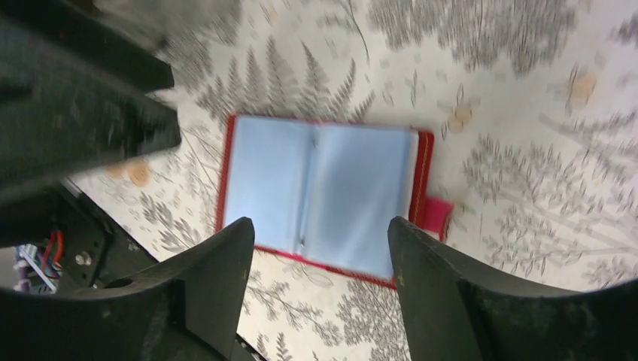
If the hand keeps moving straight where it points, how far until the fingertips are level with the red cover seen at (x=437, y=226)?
Estimated 0.028 metres.
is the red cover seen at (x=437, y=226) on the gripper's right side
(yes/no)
yes
